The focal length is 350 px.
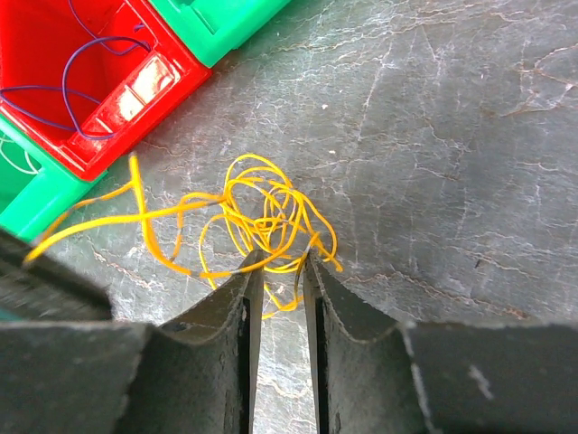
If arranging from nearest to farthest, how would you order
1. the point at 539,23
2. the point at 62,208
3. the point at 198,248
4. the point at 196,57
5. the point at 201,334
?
the point at 201,334
the point at 539,23
the point at 196,57
the point at 198,248
the point at 62,208

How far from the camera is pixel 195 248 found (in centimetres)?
21.3

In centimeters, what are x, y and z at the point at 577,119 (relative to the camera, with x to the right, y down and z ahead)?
(10.3, -3.5, 12.4)

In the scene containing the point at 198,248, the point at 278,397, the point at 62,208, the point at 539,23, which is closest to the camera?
the point at 539,23

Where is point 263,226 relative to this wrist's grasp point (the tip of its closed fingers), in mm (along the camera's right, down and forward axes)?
(-11, -14, 38)

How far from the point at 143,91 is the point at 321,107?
0.105 metres

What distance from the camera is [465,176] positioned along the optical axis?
140 millimetres

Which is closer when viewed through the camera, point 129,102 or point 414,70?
point 414,70

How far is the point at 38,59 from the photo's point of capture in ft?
0.809

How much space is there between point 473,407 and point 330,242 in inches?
5.38

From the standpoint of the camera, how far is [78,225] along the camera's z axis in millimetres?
271

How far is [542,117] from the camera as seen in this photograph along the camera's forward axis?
0.130m

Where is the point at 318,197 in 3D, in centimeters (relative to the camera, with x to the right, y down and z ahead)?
(1.5, -1.0, 17.4)

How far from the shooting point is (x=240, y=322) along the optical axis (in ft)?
0.264

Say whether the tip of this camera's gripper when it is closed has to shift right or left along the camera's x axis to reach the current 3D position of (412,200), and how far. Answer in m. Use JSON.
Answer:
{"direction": "right", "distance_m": 0.055}

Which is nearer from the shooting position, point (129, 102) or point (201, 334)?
point (201, 334)

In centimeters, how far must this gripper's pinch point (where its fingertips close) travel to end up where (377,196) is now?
5.1

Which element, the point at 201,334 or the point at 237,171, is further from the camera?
the point at 237,171

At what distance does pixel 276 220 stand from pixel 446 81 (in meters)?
0.101

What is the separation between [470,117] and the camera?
14.3 centimetres

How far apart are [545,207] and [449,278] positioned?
0.042 metres

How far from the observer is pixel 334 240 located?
165mm

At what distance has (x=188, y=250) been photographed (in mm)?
216

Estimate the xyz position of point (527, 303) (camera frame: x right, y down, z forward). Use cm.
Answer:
(8.4, 3.0, 12.3)

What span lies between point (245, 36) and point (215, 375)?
0.602 ft

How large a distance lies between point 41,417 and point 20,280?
0.065 metres

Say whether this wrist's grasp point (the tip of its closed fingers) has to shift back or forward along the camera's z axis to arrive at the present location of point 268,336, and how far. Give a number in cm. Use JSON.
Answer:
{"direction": "forward", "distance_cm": 2.6}
